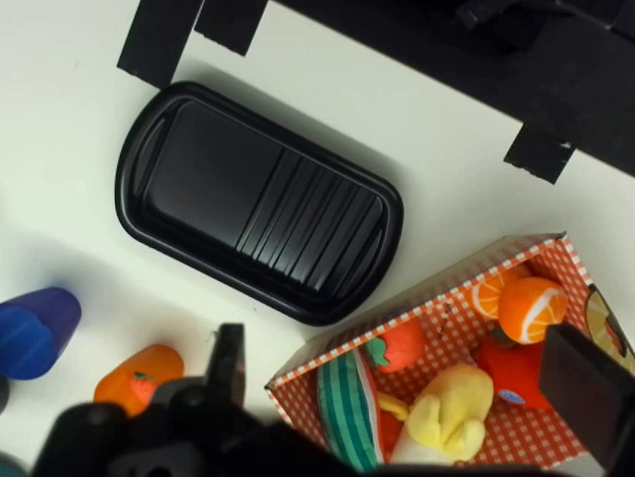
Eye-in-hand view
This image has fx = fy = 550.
Counting items across the picture from one side, which side, right or left, should you count from for the blue cup located at (27, 325) to be counted after the banana plushie located at (443, 429)? -> right
If the aim is to nudge the blue cup located at (27, 325) so it ends up further from the banana plushie located at (443, 429), should the gripper contact the blue cup located at (27, 325) on its left or right side from the camera's perspective? -> right
In a largest-first ranking, would it be wrong to place the blue cup located at (27, 325) behind the black tray located at (240, 197)? -> no
